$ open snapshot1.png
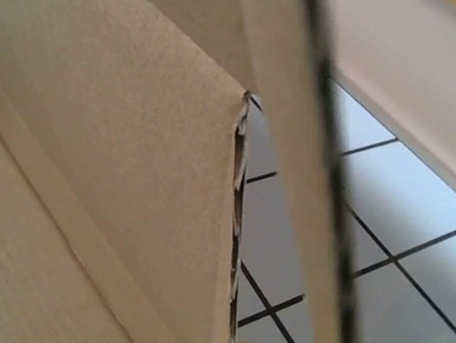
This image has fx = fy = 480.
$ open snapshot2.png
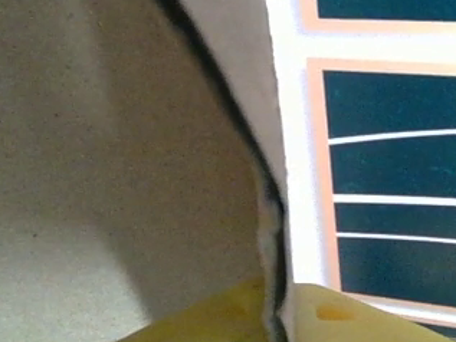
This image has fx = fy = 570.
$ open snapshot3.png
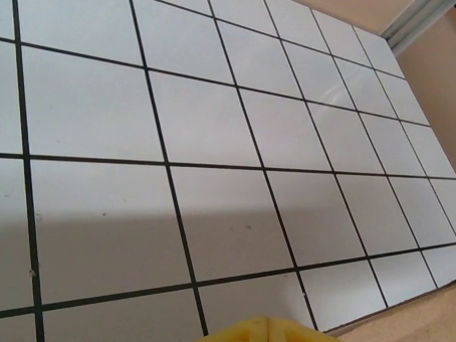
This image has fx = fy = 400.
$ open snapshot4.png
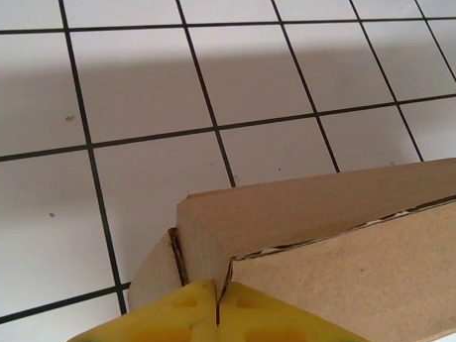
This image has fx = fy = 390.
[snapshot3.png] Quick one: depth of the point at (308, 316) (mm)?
317 millimetres.
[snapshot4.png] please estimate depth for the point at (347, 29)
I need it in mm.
409 millimetres.
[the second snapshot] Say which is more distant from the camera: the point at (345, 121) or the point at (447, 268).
The point at (447, 268).
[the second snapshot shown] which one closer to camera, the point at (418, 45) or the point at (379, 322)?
The point at (379, 322).
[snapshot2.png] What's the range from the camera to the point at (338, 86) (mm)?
390 millimetres.
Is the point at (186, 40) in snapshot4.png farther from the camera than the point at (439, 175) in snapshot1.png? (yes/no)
No.
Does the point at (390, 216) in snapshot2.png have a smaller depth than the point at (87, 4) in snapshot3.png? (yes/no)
No.
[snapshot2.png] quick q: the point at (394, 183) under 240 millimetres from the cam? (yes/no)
No.
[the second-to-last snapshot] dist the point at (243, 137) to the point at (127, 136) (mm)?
116 millimetres.
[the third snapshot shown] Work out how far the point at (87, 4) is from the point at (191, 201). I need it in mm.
205 millimetres.
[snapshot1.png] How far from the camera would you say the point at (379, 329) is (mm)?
285 millimetres.
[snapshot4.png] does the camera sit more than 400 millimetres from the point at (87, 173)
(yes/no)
No.
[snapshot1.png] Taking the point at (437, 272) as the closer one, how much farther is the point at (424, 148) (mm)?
101 millimetres.
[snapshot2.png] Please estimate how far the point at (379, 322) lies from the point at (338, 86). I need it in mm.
327 millimetres.
